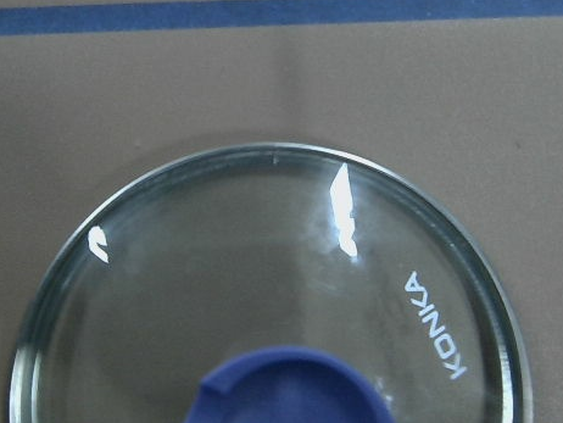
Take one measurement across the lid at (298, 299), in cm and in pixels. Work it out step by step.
Actual size ≈ 16.4 cm
Edges: (35, 299), (503, 299)
Size in pixels = 503 − 35 = 468 px
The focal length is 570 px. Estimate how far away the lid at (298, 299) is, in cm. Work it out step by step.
Depth = focal length × actual size ÷ size in pixels = 570 × 16.4 ÷ 468 = 20.0 cm
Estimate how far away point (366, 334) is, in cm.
19.8
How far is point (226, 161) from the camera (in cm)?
20.0
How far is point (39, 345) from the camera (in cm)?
19.6
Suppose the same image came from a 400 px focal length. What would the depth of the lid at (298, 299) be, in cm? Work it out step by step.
Depth = focal length × actual size ÷ size in pixels = 400 × 16.4 ÷ 468 = 14.0 cm
